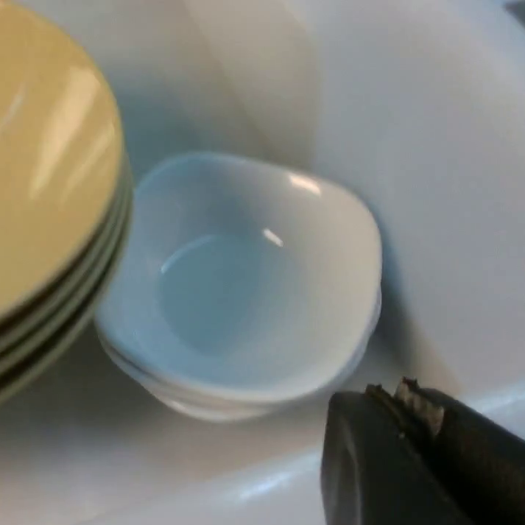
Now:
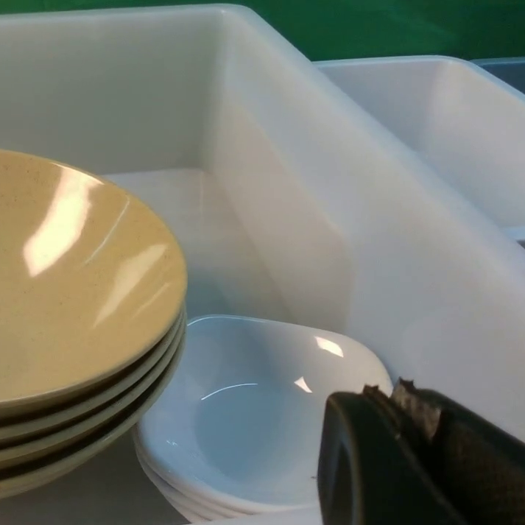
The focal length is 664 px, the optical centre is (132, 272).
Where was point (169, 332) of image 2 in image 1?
[110, 211]
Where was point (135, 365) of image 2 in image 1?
[76, 261]
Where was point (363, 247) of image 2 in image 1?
[335, 47]
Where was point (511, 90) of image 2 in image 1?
out of view
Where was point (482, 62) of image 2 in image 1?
out of view
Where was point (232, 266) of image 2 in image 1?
[187, 79]
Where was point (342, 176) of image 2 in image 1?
out of view
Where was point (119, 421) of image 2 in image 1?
[69, 322]
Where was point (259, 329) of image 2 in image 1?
[222, 165]
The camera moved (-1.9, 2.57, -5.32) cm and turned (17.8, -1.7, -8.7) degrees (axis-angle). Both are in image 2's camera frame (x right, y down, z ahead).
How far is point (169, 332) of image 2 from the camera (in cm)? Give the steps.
Same point in image 1: (110, 211)
Lens distortion: small
With the camera's turn undone = (110, 211) rotated by (-17.8, 1.7, 8.7) degrees = (123, 418)
Disparity in y = 418 - 332 = 86 px
Pixels from centre = 418 - 272 = 146 px
Depth = (focal length × move down - pixels from centre × move ahead) / disparity = (664 × 2.57 - 146 × (-5.32)) / 86 = (1706.48 - (-776.72)) / 86 = 2483.2 / 86 = 28.9 cm
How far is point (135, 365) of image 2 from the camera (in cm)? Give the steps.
Same point in image 1: (76, 261)
Lens distortion: small
With the camera's turn undone = (76, 261) rotated by (-17.8, 1.7, 8.7) degrees = (80, 465)
Disparity in y = 465 - 365 = 100 px
Pixels from centre = 465 - 272 = 193 px
Depth = (focal length × move down - pixels from centre × move ahead) / disparity = (664 × 2.57 - 193 × (-5.32)) / 100 = (1706.48 - (-1026.76)) / 100 = 2733.24 / 100 = 27.3 cm
